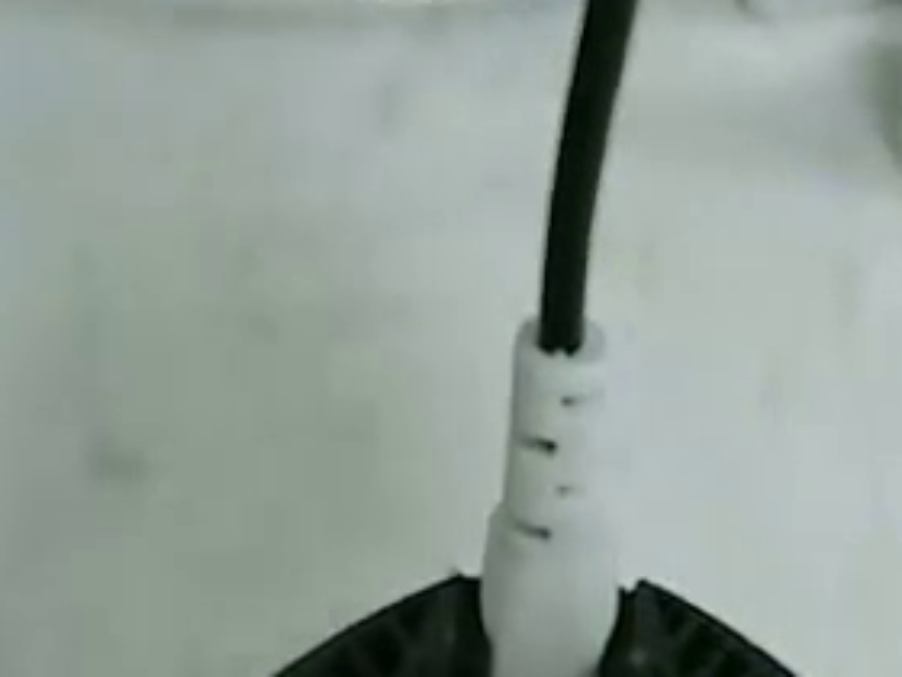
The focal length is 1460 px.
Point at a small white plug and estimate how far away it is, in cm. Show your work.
Location: (546, 585)
Edge pixels: (484, 616), (616, 618)
Span in the image = √((616 - 484)² + (618 - 616)²) = 132 px
Real span ≈ 1.1 cm
Distance from the camera = focal length · real span / span in the image = 1460 · 1.1 / 132 = 12.2 cm
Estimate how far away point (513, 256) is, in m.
0.251
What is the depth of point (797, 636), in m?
0.228
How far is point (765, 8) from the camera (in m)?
0.269
